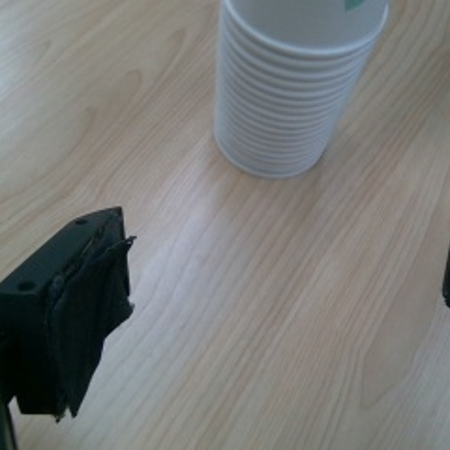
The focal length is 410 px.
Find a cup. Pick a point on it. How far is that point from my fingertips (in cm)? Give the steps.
Where the fingertips would meet: at (281, 232), depth ≈ 11.2 cm
Cup: at (297, 44), depth ≈ 16.0 cm
Forward = object depth - fingertip depth = 16.0 - 11.2 = 4.8 cm
Right of the fingertips ≈ 1.0 cm
Down from the fingertips ≈ -7.3 cm
Distance = sqrt(forward^2 + right^2 + down^2) = sqrt(4.8^2 + 1.0^2 + (-7.3)^2) = 8.8 cm
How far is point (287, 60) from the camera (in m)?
0.166
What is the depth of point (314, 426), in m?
0.190
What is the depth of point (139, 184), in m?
0.235
